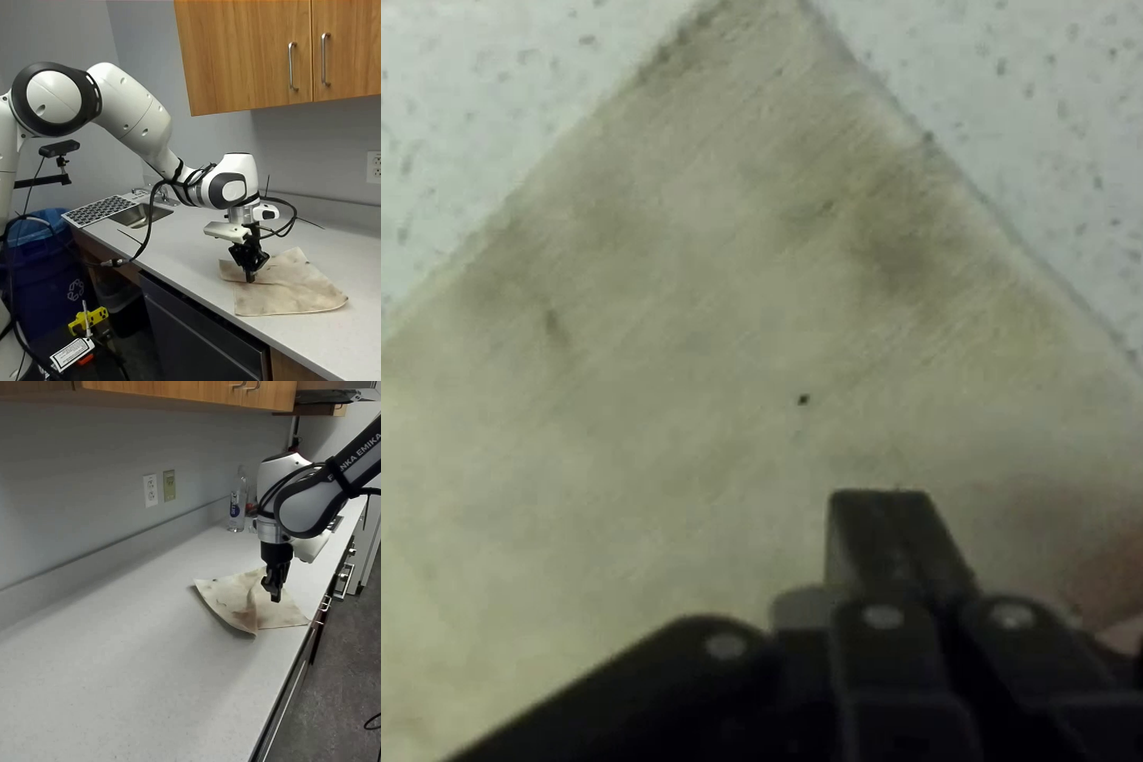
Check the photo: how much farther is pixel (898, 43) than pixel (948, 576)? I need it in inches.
2.4

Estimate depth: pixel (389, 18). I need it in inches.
7.9

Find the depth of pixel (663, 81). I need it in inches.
8.0

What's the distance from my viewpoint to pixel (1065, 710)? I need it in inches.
4.1

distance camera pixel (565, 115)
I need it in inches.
8.1

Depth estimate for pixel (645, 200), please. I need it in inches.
8.2

